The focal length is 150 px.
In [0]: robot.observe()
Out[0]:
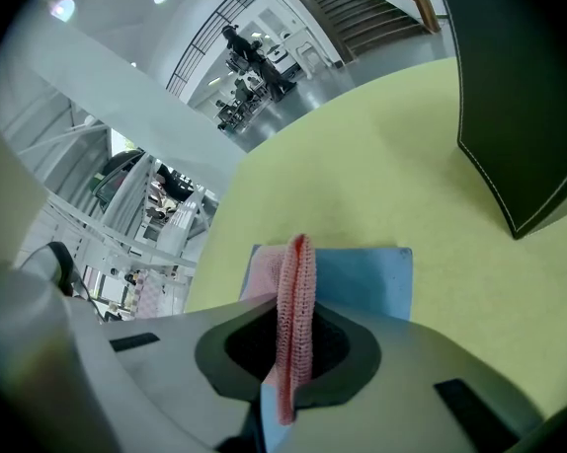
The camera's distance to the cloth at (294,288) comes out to 9 cm.
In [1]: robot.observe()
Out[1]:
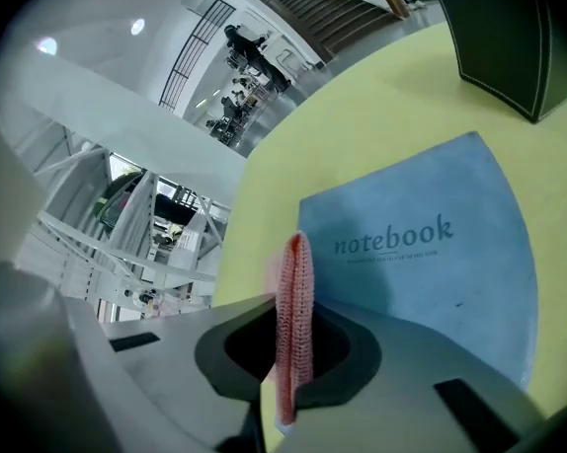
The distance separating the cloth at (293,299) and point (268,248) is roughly 10 cm.
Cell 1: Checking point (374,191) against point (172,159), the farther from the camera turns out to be point (172,159).
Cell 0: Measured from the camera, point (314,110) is 23 cm away.
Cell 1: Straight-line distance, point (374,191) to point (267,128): 228 cm.
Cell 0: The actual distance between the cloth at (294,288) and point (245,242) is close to 14 cm.
